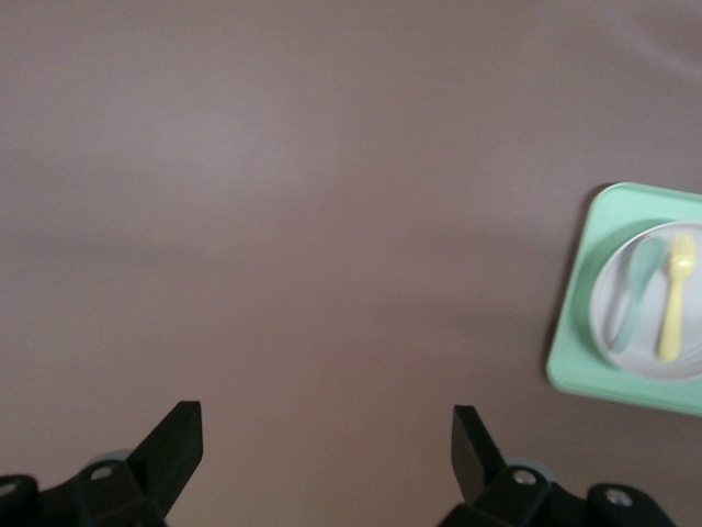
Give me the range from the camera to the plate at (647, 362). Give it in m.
0.510 m

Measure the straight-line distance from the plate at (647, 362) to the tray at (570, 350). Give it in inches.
3.5 in

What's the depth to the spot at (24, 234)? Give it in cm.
55.0 cm

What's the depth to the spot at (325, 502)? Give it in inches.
22.9 in

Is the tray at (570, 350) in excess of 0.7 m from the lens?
No

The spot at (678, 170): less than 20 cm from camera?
No

